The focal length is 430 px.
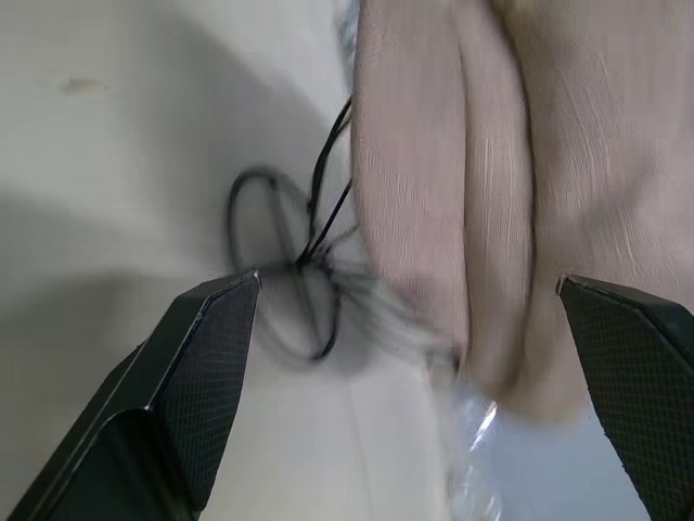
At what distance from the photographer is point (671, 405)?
0.218 ft

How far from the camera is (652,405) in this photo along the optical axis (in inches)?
2.78

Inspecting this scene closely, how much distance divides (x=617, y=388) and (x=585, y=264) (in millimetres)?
63

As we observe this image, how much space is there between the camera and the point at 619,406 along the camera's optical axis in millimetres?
80

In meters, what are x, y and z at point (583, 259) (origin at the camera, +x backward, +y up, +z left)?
(-0.134, 0.000, -0.077)

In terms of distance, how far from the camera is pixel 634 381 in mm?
75

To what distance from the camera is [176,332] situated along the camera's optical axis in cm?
6.8

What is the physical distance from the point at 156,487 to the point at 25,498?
0.017 metres

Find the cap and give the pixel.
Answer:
(488, 185)

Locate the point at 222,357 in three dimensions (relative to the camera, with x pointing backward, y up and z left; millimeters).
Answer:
(-79, -18, 22)

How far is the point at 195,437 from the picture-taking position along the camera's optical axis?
0.068m

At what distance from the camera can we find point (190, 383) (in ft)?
0.218

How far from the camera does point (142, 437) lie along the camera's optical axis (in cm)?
5.8
